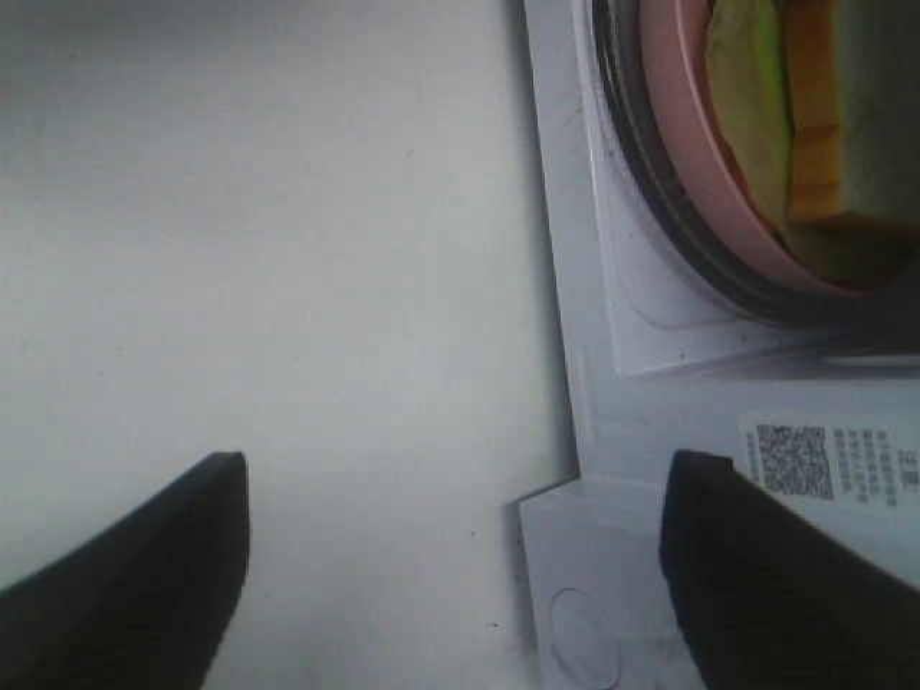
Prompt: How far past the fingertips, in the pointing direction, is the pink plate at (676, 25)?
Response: ~6.8 inches.

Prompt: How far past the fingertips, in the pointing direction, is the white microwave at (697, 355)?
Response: ~7.2 inches.

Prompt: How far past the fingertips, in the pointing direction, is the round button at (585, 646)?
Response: ~4.0 inches.

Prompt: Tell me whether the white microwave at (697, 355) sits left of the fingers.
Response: No.

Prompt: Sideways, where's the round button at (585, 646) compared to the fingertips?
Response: Right 1.9 inches.

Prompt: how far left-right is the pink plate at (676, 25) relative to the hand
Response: Right 3.1 inches.

